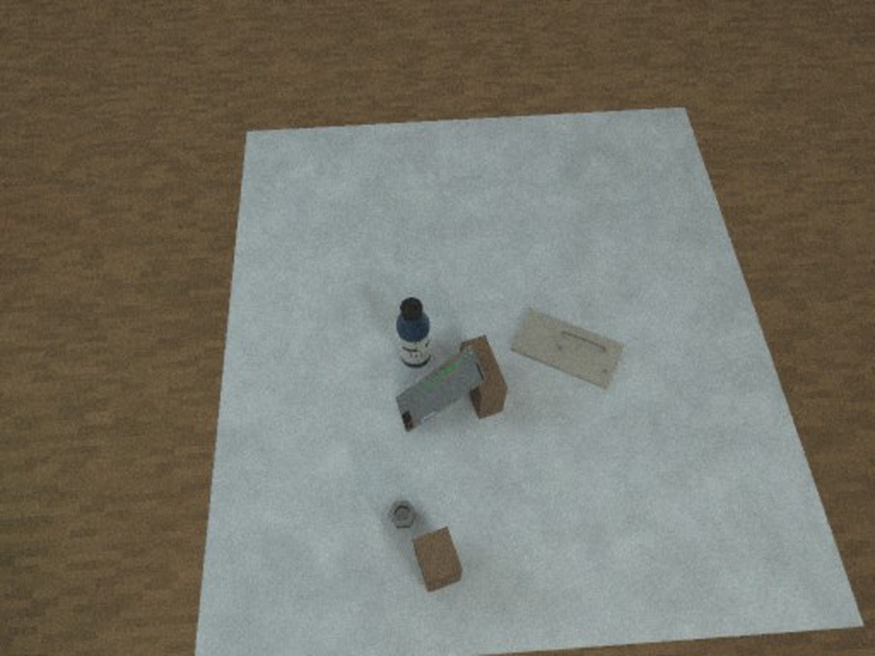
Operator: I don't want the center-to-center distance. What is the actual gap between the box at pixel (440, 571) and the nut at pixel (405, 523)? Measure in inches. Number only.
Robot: 1.4
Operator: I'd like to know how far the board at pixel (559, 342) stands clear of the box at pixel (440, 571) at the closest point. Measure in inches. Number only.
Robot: 11.6
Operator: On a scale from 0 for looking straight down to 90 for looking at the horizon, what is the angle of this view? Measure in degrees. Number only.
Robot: 28
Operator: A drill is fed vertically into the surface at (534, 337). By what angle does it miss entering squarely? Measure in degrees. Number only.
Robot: 0
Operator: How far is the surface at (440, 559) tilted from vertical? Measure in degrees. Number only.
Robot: 90
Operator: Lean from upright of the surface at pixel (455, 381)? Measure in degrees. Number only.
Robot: 49
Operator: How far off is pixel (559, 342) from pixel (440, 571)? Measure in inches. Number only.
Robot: 15.1
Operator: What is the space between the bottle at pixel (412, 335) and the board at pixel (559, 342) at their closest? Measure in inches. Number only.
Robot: 4.8
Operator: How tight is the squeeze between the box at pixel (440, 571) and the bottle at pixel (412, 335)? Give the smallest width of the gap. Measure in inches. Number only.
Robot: 10.0
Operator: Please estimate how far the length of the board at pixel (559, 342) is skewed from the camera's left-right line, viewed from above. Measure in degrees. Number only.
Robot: 25
